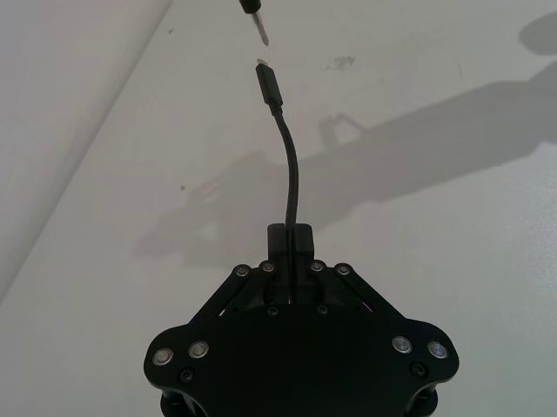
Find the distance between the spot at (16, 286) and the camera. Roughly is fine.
37 centimetres

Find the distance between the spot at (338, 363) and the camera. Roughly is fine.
10 centimetres

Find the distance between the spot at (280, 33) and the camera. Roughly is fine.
42 centimetres

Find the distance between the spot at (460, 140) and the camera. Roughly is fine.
26 centimetres

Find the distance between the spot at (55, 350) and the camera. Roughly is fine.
31 centimetres

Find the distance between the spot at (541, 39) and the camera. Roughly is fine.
28 centimetres

